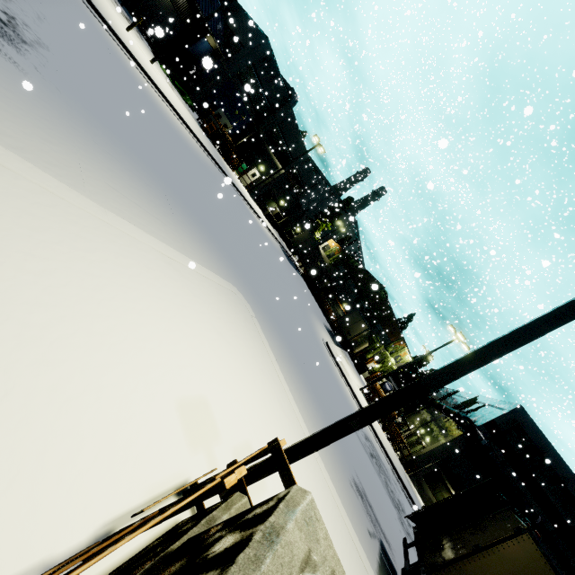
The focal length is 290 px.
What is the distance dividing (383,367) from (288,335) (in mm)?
34557

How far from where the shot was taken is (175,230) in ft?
26.1

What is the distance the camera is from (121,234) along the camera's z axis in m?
4.91

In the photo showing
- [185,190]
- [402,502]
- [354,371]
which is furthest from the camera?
[354,371]

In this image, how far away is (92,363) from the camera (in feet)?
10.0

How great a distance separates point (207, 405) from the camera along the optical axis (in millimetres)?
4469

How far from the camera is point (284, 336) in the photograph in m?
12.7

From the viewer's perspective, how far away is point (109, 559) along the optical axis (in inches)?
88.7

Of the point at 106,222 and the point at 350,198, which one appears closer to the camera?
the point at 106,222

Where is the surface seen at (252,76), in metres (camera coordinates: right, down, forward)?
(-3.85, -22.85, 31.19)

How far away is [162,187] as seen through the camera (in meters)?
8.91

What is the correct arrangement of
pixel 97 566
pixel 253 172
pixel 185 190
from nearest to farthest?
pixel 97 566
pixel 185 190
pixel 253 172

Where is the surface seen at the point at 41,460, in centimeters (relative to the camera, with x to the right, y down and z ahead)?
(-189, 133, 221)

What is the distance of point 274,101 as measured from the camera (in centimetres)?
3447

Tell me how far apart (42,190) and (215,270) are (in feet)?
17.9

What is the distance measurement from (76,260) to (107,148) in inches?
186

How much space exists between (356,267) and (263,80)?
97.7 feet

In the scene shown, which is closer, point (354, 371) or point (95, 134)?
point (95, 134)

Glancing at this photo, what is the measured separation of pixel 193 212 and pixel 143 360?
25.7ft

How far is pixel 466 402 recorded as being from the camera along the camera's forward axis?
33.3m

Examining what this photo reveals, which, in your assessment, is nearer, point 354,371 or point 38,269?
point 38,269

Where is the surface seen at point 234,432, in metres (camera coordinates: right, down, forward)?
(-0.88, 2.38, 4.71)

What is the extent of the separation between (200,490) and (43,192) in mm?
4149
